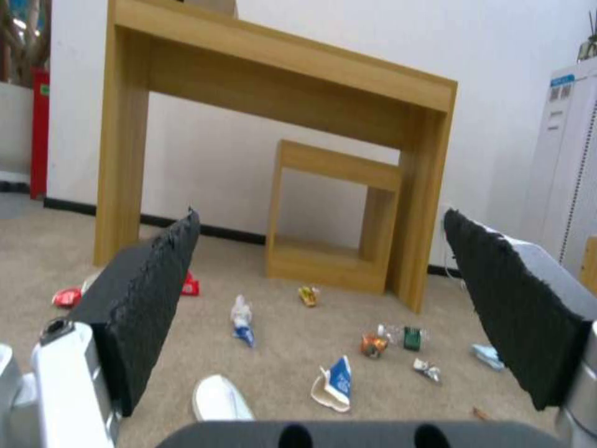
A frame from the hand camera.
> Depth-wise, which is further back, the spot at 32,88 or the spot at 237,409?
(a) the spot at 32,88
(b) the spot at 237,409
(a)
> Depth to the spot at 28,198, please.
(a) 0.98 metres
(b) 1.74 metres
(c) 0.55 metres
(b)
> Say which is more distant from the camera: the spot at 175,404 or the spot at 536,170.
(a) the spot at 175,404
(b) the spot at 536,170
(b)
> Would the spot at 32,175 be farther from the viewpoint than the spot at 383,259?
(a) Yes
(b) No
(a)
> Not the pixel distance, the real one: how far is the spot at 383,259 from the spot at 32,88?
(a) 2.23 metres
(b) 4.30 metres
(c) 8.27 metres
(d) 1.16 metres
(a)
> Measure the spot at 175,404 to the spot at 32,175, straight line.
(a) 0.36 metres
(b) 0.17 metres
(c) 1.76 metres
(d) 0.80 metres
(c)
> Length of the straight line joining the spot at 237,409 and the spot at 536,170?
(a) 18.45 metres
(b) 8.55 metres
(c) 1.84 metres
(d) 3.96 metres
(c)
